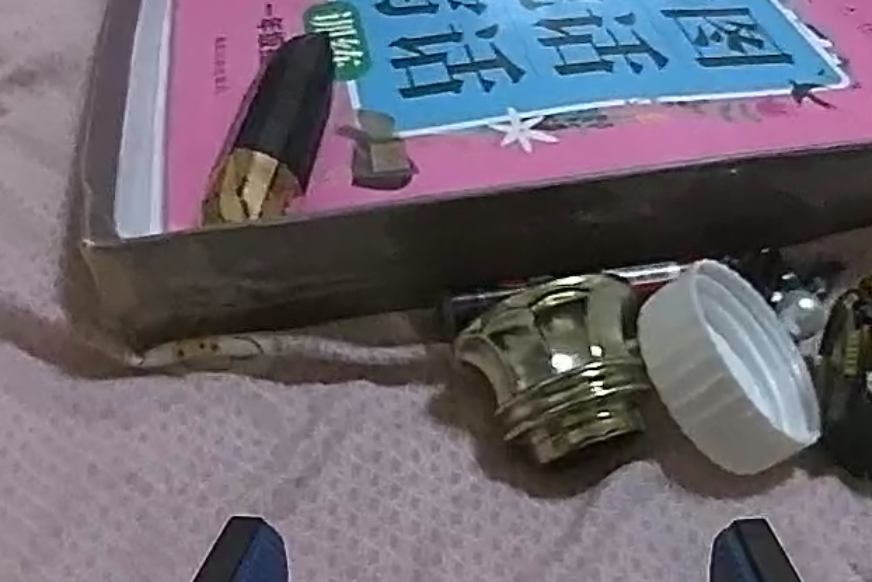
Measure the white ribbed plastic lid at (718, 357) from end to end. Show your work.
True size ≈ 4.7 cm
Edge pixels: (669, 283), (786, 458)
Size in pixels = √((786 - 669)² + (458 - 283)²) = 211 px
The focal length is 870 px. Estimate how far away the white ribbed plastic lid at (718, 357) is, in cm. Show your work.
Distance from the camera = focal length × true size / size in pixels = 870 × 4.7 / 211 = 19.4 cm
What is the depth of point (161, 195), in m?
0.226
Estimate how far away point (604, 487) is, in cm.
18.7
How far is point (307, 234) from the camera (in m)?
0.186
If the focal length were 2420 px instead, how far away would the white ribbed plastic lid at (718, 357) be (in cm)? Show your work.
Distance from the camera = focal length × true size / size in pixels = 2420 × 4.7 / 211 = 53.9 cm
